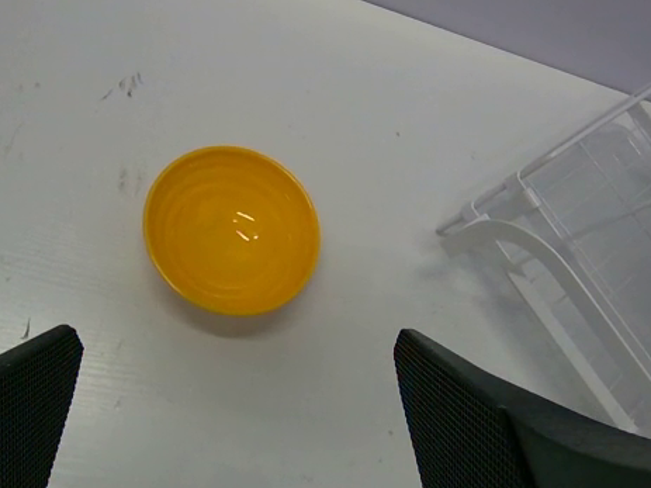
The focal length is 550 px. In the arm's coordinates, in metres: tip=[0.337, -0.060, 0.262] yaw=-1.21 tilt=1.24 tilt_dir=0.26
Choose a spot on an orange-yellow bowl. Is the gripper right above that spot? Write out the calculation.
Orange-yellow bowl: pixel (232, 234)
Spot straight below the gripper: (143, 415)
Gap right in the picture ≈ 0.053 m
Gap up in the picture ≈ 0.132 m
Picture right, in the arm's axes = (cos(yaw), sin(yaw)) = (cos(-1.21), sin(-1.21)) = (0.353, -0.936)
Picture up, in the arm's axes = (-sin(yaw), cos(yaw)) = (0.936, 0.353)
Move = gap right × picture right + gap up × picture up = 0.053 × (0.353, -0.936) + 0.132 × (0.936, 0.353) = (0.142, -0.003) m
Goal = tip + move = (0.337, -0.060) + (0.142, -0.003) = (0.479, -0.063) m
Distance to move = √(0.142² + (-0.003)²) = 0.142 m
Lined up (within 0.02 m)? 0.142 ≥ 0.02, so no
